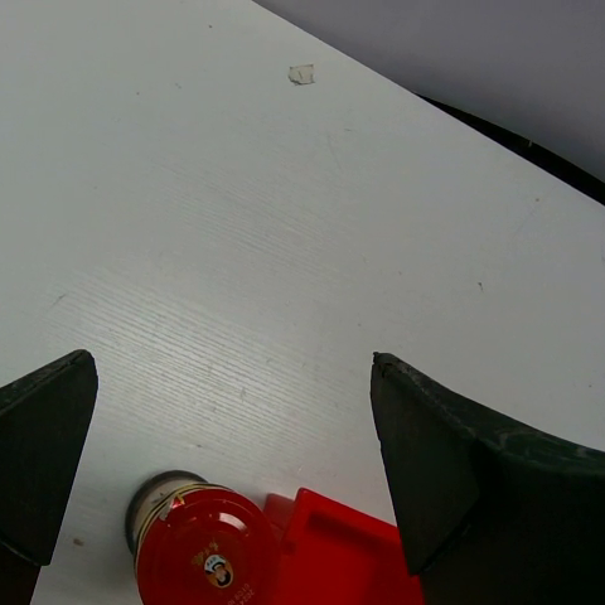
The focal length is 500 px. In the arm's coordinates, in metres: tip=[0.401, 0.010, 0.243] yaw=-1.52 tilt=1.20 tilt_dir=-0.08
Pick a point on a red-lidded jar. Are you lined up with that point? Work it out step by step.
Red-lidded jar: pixel (203, 545)
Going straight down, the gripper lands at: (142, 418)
Offset right in the image ≈ 0.016 m
Offset up in the image ≈ -0.065 m
Image right, in the arm's axes = (cos(yaw), sin(yaw)) = (cos(-1.52), sin(-1.52)) = (0.051, -0.999)
Image up, in the arm's axes = (-sin(yaw), cos(yaw)) = (0.999, 0.051)
Move = offset right * image right + offset up * image up = 0.016 * (0.051, -0.999) + (-0.065) * (0.999, 0.051) = (-0.064, -0.019) m
Goal = tip + move = (0.401, 0.010) + (-0.064, -0.019) = (0.337, -0.009) m
Distance to move = sqrt((-0.064)^2 + (-0.019)^2) = 0.067 m
Lined up (within 0.02 m)? 0.067 >= 0.02, so no
